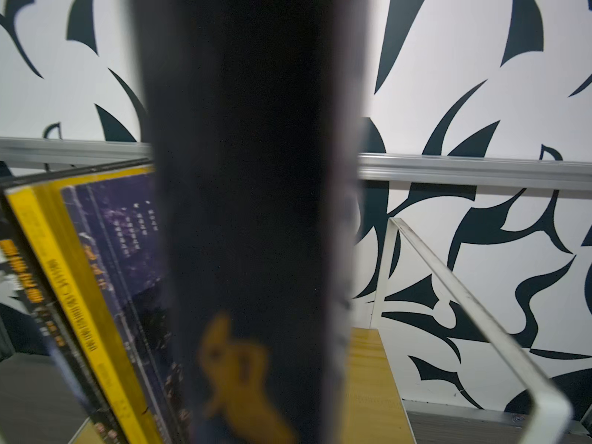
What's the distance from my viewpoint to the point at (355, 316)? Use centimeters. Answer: About 45.9 centimeters.
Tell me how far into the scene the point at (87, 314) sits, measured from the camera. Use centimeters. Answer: About 14.2 centimeters.
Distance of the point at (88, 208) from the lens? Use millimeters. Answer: About 139 millimeters.
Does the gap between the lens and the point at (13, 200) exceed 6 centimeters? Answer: Yes.
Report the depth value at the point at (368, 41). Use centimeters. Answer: About 31.2 centimeters.
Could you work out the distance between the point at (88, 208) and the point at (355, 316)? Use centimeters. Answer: About 42.8 centimeters.
